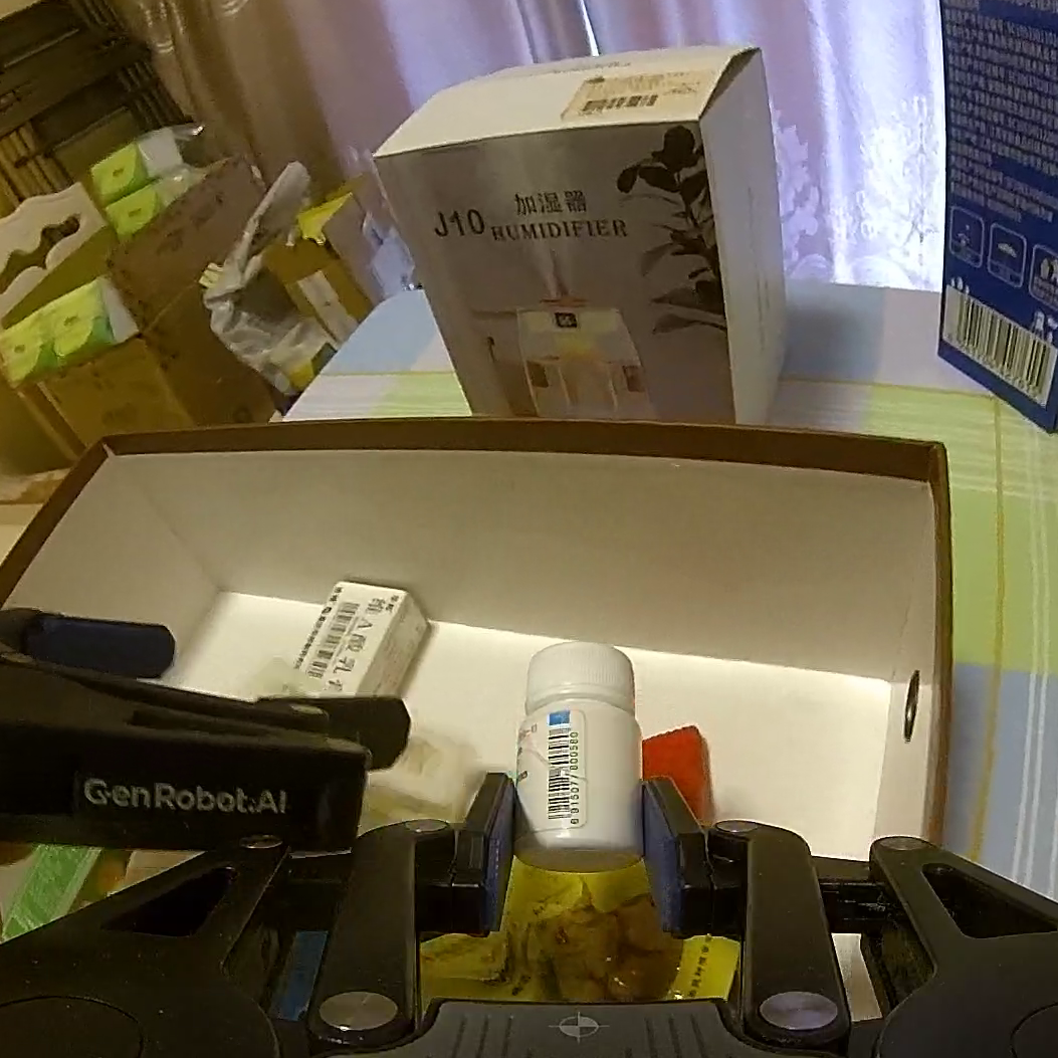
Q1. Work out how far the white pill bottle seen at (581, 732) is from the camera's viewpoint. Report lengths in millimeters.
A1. 141 mm

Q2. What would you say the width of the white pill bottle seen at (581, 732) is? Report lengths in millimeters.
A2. 24 mm

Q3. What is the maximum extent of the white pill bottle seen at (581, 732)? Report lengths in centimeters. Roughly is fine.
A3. 5 cm

